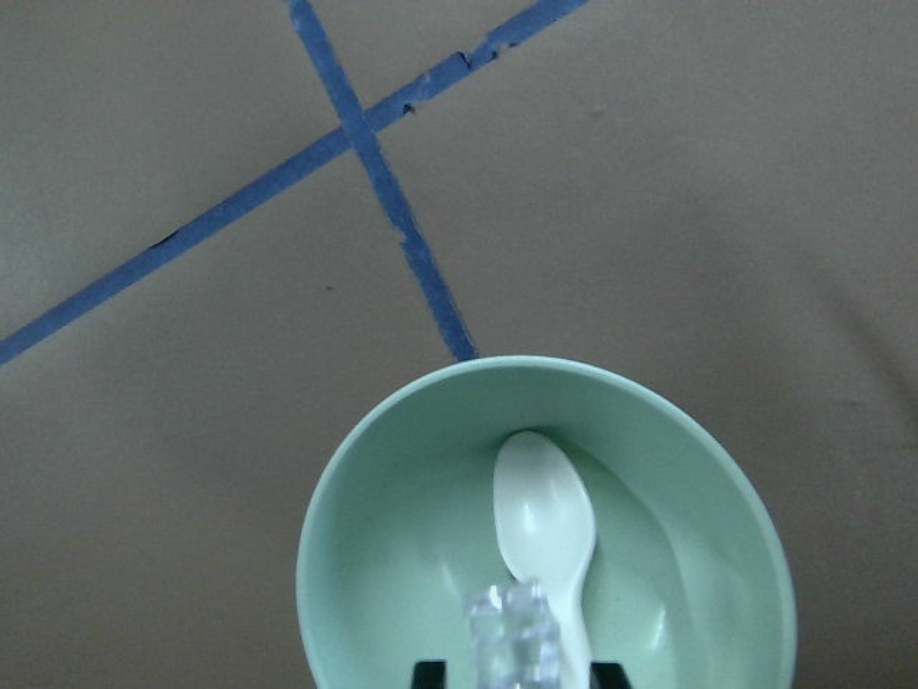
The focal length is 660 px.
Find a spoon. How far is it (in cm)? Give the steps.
Position in the image: (544, 516)
Edges: (504, 559), (590, 559)
Apparent size = 590 - 504 = 86 px
Physical size ≈ 2.8 cm
Depth = focal length × physical size / apparent size = 660 × 2.8 / 86 = 21.5 cm
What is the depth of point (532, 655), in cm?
19.5
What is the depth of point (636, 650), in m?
0.21
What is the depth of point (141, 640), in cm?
27.9
